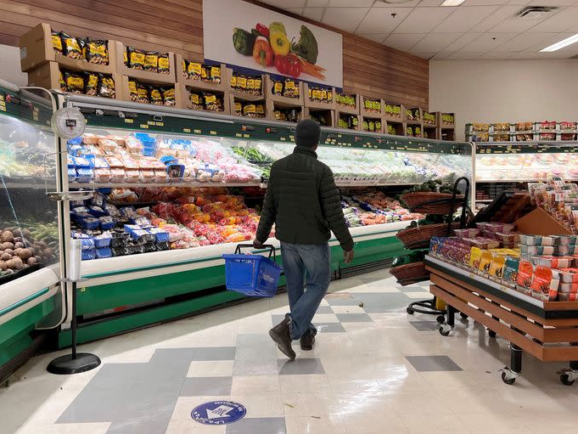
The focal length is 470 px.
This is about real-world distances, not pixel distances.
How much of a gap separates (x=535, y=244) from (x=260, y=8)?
5.54m

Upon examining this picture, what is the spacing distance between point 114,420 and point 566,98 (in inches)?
477

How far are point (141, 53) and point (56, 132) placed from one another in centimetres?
180

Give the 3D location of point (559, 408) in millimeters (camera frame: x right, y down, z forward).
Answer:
(1551, 1100, 2776)

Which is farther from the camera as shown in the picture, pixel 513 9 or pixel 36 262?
pixel 513 9

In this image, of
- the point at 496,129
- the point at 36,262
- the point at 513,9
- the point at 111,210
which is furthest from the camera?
the point at 496,129

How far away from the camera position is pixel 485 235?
4.07 meters

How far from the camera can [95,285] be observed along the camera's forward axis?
3682mm

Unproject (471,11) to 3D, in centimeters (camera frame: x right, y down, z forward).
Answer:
(300, -338, 791)

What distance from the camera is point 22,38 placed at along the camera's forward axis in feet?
14.0

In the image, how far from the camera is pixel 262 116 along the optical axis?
6.22 meters

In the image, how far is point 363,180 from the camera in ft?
23.5

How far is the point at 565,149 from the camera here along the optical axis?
33.6 ft

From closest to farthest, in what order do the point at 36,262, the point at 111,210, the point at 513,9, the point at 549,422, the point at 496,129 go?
the point at 549,422
the point at 36,262
the point at 111,210
the point at 513,9
the point at 496,129

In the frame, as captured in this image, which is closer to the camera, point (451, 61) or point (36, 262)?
point (36, 262)

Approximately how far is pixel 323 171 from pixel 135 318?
82.5 inches

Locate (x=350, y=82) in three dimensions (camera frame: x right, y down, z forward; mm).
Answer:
(1115, -2456, 8725)

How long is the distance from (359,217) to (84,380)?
455cm

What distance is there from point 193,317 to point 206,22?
3.99 meters

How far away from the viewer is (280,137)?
6017mm

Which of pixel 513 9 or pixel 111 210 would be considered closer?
pixel 111 210

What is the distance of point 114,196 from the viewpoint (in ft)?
15.4

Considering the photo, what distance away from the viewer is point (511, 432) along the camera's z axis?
2.50m
